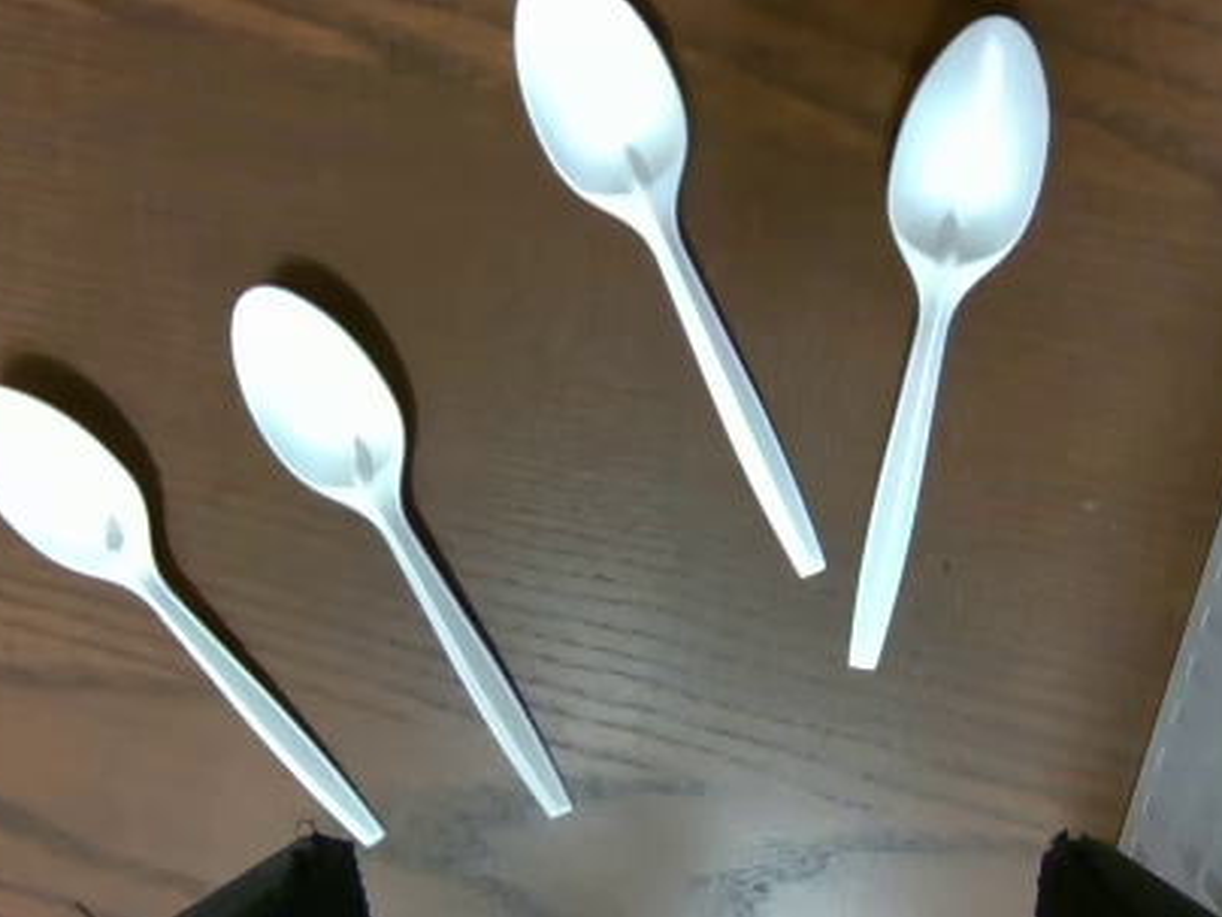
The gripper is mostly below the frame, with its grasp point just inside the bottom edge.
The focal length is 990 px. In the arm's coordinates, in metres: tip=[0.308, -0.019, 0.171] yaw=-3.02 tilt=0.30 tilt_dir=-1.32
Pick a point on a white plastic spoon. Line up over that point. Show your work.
White plastic spoon: at (58, 485)
Going straight down, the gripper lands at: (711, 564)
Error right in the image ≈ -0.183 m
Error up in the image ≈ 0.019 m
Image right, in the arm's axes = (cos(yaw), sin(yaw)) = (cos(-3.02), sin(-3.02)) = (-0.993, -0.121)
Image up, in the arm's axes = (-sin(yaw), cos(yaw)) = (0.121, -0.993)
Move = error right × image right + error up × image up = -0.183 × (-0.993, -0.121) + 0.019 × (0.121, -0.993) = (0.184, 0.003) m
Goal = tip + move = (0.308, -0.019) + (0.184, 0.003) = (0.492, -0.016) m
Length of the move = √(0.184² + 0.003²) = 0.184 m
Lined up already (within 0.02 m)? 0.184 ≥ 0.02, so no
